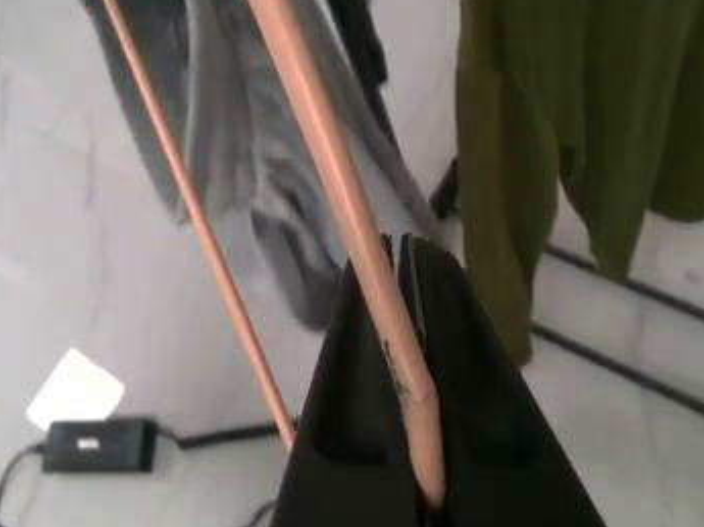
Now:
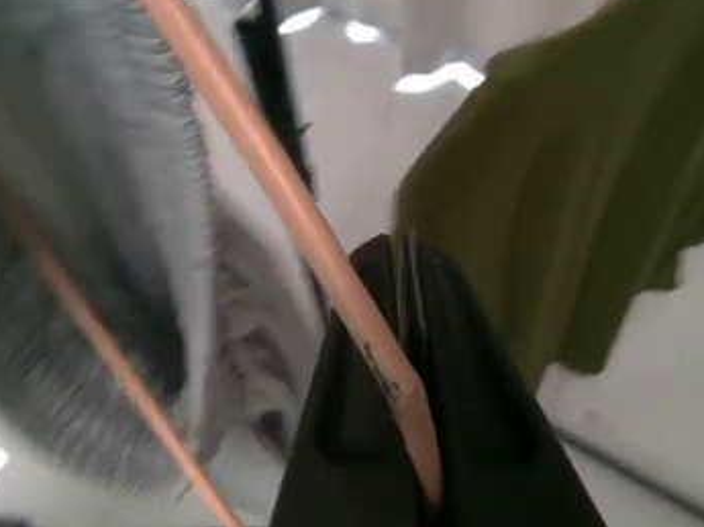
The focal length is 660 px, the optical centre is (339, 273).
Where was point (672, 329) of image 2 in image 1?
out of view
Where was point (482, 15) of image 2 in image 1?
out of view
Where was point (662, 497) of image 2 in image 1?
out of view
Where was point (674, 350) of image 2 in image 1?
out of view
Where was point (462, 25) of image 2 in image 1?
out of view
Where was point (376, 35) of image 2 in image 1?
out of view
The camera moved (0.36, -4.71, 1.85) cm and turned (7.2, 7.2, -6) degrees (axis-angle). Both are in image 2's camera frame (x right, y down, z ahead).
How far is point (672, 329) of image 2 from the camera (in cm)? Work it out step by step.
In image 1: out of view, so can't triangulate
Depth ≈ 119.3 cm
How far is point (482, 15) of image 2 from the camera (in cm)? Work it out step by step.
In image 1: out of view, so can't triangulate
Depth ≈ 130.7 cm
